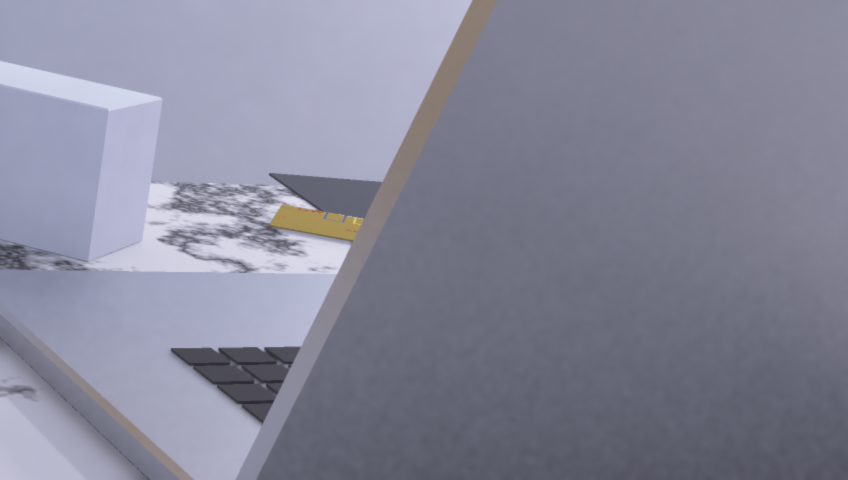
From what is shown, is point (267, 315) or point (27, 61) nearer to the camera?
point (267, 315)

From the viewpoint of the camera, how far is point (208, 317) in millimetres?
691

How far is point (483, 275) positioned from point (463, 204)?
0.098ft

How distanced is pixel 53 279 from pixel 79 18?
1.900 feet

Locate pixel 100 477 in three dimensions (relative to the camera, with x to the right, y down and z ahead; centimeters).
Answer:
(-9.9, 7.3, 55.1)

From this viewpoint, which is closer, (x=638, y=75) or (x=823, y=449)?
(x=638, y=75)

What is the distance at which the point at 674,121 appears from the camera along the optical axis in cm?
45.8

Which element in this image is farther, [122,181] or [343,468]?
[122,181]

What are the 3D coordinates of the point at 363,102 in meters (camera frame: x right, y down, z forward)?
(-0.048, -0.108, 1.409)

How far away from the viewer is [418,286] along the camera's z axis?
462 millimetres

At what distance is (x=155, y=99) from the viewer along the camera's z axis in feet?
2.682

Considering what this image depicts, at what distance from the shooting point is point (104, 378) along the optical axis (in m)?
0.600

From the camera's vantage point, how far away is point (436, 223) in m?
0.447

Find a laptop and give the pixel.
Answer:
(522, 275)

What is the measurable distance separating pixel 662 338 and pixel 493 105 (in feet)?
0.421

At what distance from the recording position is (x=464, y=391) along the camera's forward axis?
0.503 meters

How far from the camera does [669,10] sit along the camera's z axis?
0.428 meters

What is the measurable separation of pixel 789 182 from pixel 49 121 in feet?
1.276
